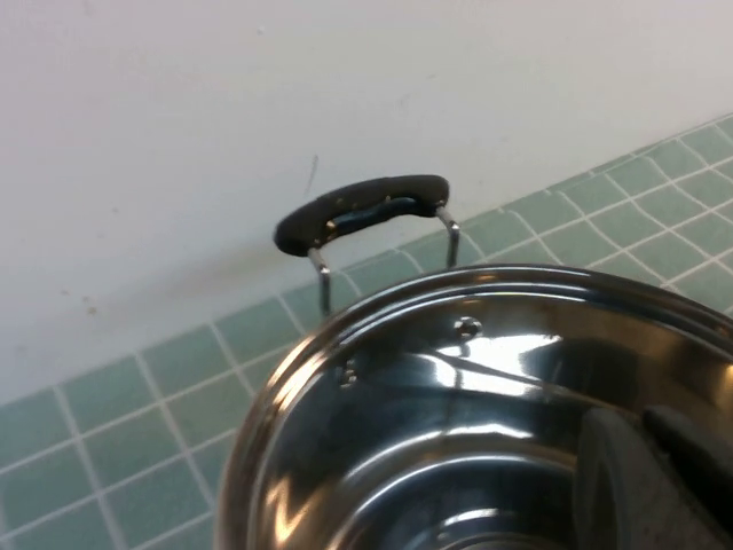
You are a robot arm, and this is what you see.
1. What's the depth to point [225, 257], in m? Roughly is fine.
0.48
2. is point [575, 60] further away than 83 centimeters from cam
no
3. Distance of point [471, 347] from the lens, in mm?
329
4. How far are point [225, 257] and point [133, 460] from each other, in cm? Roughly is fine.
14
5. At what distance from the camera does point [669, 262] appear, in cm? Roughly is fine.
58
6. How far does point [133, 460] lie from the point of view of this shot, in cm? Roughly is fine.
42
